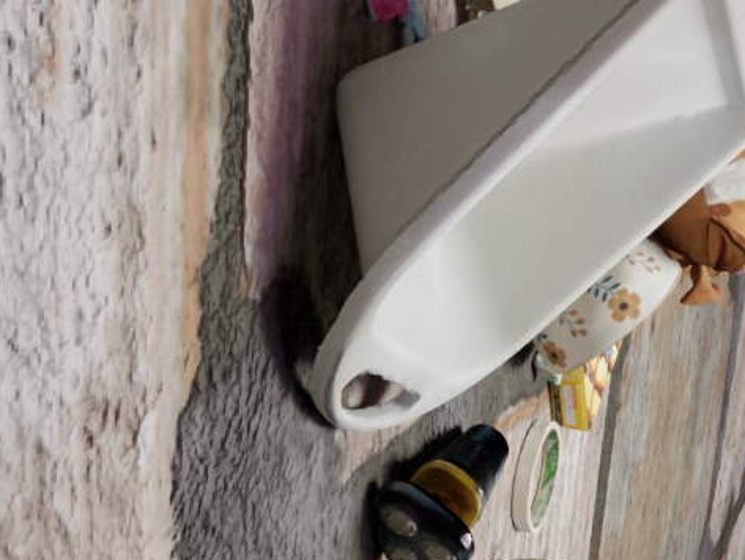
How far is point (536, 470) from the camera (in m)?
1.09
